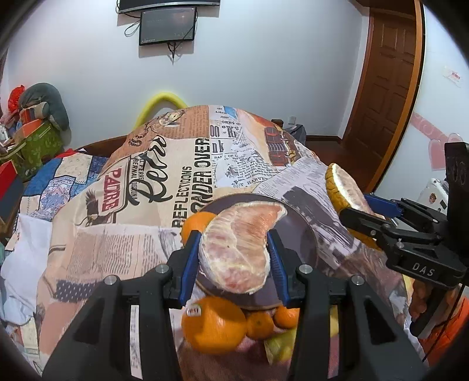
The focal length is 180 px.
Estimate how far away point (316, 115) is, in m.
1.800
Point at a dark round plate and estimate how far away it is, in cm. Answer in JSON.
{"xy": [302, 234], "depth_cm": 26.6}
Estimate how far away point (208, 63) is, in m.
1.133
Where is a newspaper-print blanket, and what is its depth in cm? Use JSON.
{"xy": [182, 181], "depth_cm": 38.2}
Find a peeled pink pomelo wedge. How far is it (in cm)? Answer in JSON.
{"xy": [237, 246], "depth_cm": 9.8}
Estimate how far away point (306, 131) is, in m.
1.917
